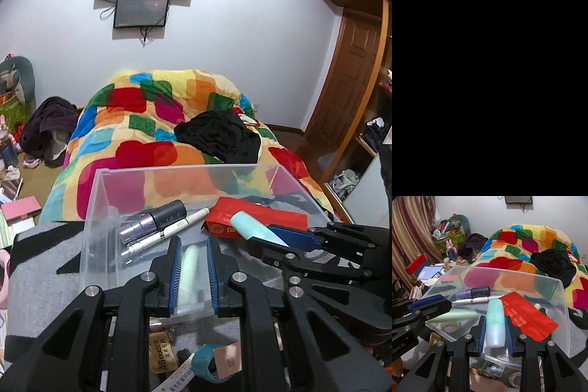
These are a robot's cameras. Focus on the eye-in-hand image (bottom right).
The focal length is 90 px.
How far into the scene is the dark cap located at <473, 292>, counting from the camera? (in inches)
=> 8.5 in or so.
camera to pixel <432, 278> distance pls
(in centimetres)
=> 67.8 cm from the camera.
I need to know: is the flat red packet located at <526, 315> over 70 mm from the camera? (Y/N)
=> Y
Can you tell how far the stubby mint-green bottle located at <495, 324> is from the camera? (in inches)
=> The camera is 4.1 in from the stubby mint-green bottle located at <495, 324>.
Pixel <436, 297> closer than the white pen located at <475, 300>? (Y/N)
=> Y
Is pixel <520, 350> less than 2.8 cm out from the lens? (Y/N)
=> N
